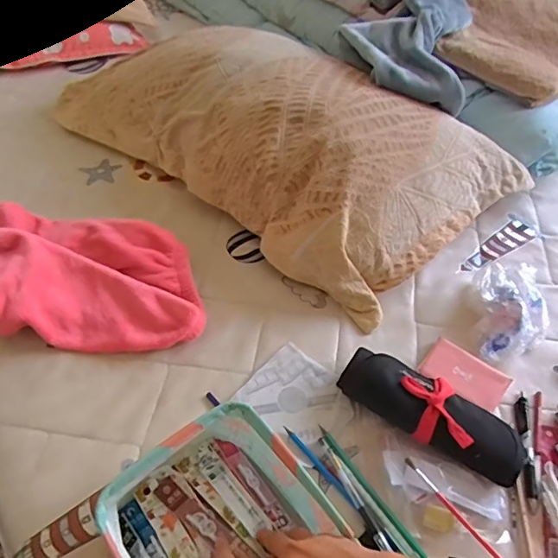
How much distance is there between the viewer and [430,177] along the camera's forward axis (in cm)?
70.7

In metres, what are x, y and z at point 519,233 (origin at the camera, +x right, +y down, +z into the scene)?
(0.392, -0.074, 0.809)

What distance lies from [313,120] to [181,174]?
0.243 m

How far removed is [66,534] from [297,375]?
0.302 metres

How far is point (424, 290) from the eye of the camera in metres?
0.726

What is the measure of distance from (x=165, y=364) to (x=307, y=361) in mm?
183

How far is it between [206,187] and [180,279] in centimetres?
18.1

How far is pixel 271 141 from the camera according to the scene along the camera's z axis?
70.9 centimetres

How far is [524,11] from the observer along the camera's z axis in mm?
954

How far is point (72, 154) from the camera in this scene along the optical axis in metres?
0.878

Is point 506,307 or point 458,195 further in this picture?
point 458,195

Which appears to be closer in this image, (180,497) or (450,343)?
(180,497)

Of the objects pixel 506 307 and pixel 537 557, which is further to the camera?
pixel 506 307

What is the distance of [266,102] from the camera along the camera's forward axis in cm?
73.5

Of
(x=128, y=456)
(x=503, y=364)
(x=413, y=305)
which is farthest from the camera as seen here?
(x=413, y=305)

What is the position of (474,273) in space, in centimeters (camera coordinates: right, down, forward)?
(29.3, -0.8, 74.5)

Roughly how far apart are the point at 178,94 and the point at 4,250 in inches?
14.38

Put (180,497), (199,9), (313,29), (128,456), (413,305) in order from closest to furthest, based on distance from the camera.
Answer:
(180,497)
(128,456)
(413,305)
(313,29)
(199,9)

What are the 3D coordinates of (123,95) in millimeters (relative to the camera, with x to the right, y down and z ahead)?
(-265, -314, 850)

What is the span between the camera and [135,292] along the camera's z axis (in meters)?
0.649

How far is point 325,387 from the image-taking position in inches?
24.28

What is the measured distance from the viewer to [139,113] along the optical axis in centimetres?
83.8

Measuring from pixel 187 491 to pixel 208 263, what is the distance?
0.334 meters
